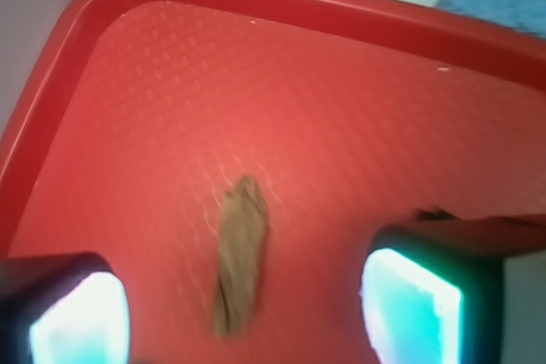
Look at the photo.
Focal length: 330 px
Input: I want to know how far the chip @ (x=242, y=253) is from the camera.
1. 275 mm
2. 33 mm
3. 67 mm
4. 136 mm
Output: 4
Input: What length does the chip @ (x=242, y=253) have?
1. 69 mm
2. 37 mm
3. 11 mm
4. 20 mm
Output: 1
